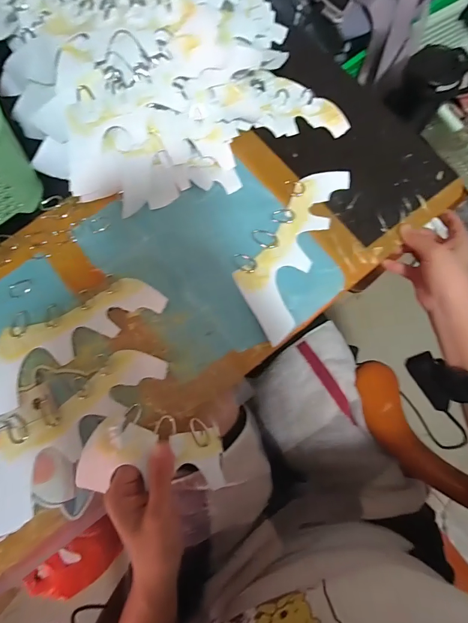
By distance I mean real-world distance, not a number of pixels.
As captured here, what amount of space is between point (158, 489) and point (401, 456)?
0.325 m

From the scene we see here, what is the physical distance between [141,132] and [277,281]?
241 millimetres

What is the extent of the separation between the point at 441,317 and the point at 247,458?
283 millimetres

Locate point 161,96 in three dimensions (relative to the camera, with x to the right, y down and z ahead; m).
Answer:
(-0.085, -0.254, 0.411)

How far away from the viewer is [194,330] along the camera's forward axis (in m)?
0.410

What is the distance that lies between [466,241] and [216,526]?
433 millimetres

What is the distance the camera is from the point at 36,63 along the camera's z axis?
1.370 ft

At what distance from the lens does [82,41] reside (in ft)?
1.296

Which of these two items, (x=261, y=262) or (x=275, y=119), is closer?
(x=261, y=262)

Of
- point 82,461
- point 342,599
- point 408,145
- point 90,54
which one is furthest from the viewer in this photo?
point 408,145

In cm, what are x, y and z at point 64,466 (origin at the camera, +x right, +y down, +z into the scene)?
(-18.3, 16.8, 37.5)

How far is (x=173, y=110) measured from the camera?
0.418m

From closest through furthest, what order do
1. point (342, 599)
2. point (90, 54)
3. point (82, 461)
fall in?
point (342, 599) < point (82, 461) < point (90, 54)

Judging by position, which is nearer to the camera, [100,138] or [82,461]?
[82,461]

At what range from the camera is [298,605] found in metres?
0.269

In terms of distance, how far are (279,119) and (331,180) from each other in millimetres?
113

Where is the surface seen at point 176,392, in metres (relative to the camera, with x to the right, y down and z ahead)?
(-0.065, 0.091, 0.390)

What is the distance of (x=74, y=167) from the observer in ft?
1.367

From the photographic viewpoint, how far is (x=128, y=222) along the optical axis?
0.438 metres

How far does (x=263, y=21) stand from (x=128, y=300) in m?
0.440

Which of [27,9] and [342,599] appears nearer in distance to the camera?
[342,599]

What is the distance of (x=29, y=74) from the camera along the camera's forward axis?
427 millimetres

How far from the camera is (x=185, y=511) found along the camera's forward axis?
390 mm
